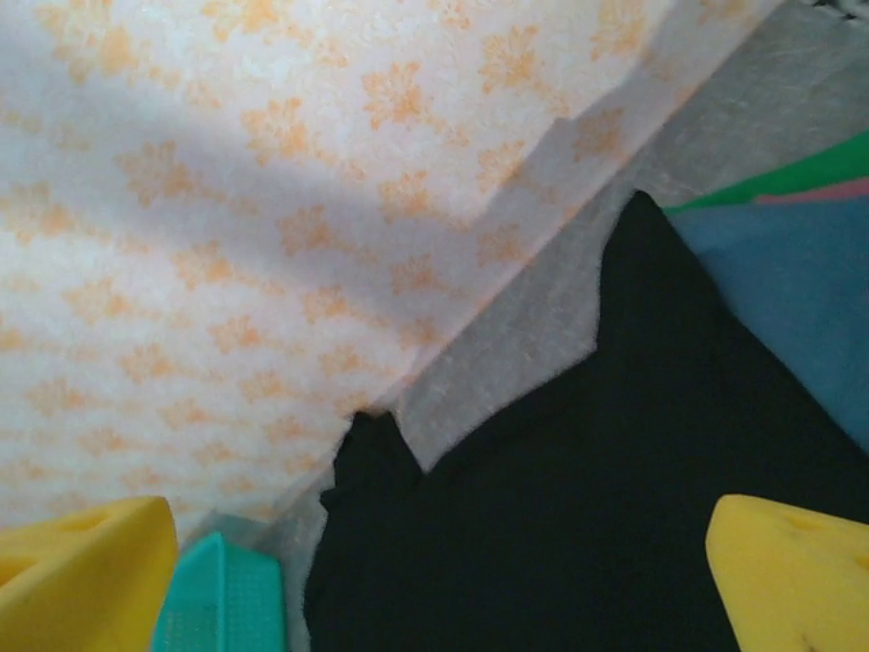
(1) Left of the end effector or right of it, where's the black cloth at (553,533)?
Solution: For the black cloth, it's right.
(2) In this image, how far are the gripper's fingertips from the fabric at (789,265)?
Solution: The gap is 29.6 centimeters.
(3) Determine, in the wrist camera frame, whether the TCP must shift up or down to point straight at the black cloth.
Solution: Head down to aim at the black cloth.
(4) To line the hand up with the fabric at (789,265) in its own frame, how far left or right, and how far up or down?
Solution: The gripper should go 20.0 centimeters right and 3.1 centimeters down.
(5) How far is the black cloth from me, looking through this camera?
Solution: The camera is 43.6 centimeters from the black cloth.
